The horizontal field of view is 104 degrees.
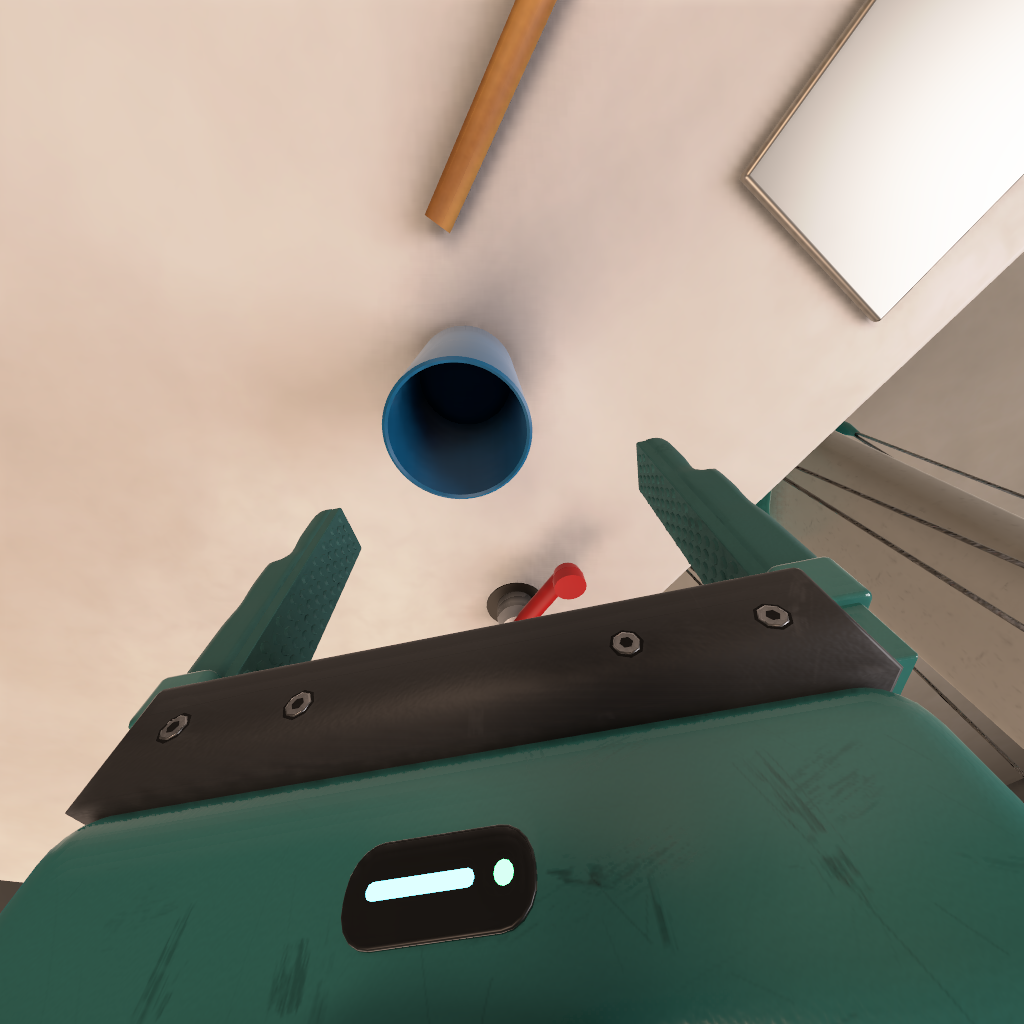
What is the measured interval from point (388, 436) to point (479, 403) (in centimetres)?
11.0

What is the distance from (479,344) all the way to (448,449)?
6.5cm

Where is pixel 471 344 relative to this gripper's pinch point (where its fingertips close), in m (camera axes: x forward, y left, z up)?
(0.044, 0.012, 0.076)

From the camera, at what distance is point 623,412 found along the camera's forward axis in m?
0.30

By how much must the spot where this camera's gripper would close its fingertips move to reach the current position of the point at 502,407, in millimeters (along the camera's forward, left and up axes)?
(127, -1, 67)

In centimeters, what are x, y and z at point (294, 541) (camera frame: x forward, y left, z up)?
(33.8, 18.3, -2.5)

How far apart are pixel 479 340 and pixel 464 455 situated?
2.53 inches

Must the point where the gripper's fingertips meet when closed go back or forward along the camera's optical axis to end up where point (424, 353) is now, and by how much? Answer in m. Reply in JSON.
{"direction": "forward", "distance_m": 0.040}

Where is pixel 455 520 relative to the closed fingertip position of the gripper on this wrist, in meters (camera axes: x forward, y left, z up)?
(0.185, 0.040, -0.013)

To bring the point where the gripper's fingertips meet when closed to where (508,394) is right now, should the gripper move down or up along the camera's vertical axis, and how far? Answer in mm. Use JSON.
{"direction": "up", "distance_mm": 75}

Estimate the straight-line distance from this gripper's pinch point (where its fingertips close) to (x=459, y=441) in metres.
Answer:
0.12

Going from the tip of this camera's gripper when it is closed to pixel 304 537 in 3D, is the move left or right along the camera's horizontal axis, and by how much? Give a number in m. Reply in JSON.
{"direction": "left", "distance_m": 0.062}

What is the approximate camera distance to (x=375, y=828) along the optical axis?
1.74 inches

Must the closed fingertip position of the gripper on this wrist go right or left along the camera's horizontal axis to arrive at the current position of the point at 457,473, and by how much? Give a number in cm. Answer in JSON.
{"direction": "left", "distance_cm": 2.2}

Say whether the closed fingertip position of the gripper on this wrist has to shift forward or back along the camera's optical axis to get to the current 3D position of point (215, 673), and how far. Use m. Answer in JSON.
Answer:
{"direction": "back", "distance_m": 0.066}

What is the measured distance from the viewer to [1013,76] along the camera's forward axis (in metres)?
0.21

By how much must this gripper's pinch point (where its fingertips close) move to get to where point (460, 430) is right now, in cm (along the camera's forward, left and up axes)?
(12.2, 2.7, 5.0)

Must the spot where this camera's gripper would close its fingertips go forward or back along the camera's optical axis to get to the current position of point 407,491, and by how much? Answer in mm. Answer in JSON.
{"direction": "forward", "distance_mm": 168}

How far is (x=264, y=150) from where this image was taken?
21.0cm

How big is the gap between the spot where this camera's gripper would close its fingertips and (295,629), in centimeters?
7.6
